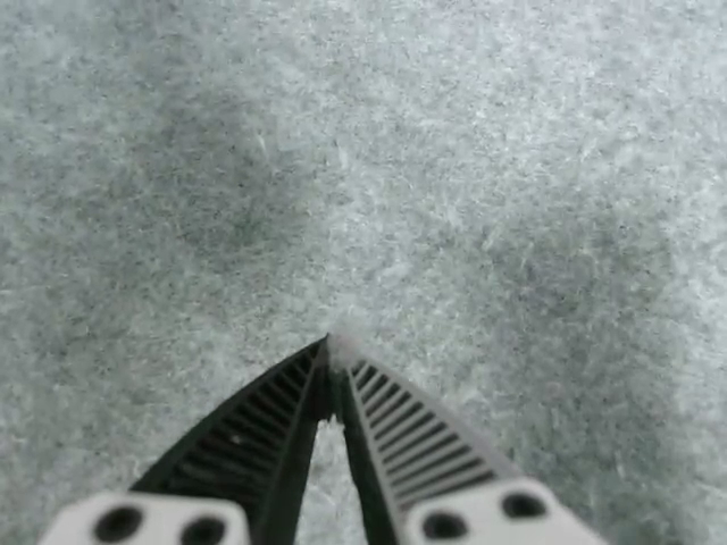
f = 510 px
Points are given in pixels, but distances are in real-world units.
- Can you estimate how far point 308,111 is from point 506,325?
- about 0.13 m
- Camera-to-point 383,479 range?
- about 0.08 m
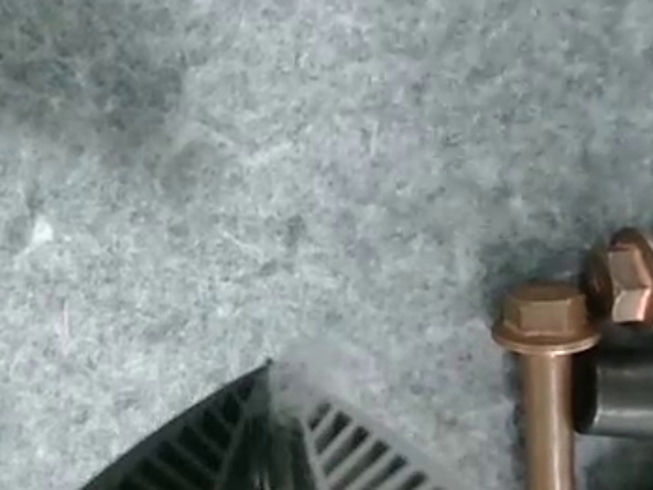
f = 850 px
- Can you estimate how far point 507,374 is from point 179,460?
- about 0.09 m
- Camera-to-point 72,77 range?
- about 0.16 m
